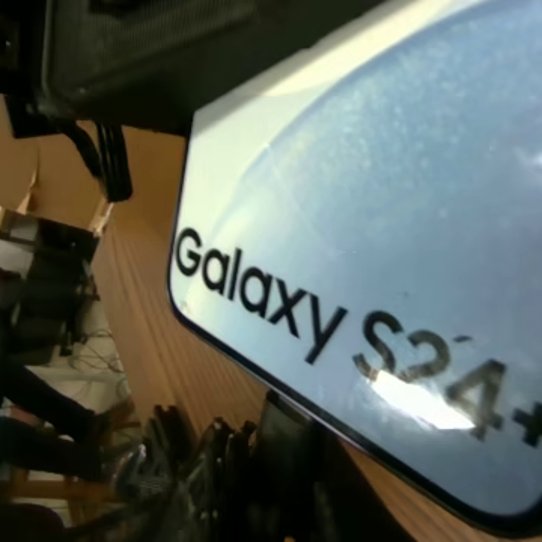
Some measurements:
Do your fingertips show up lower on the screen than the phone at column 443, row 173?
Yes.
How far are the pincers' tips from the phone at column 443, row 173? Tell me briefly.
The fingertips are 64 mm from the phone.
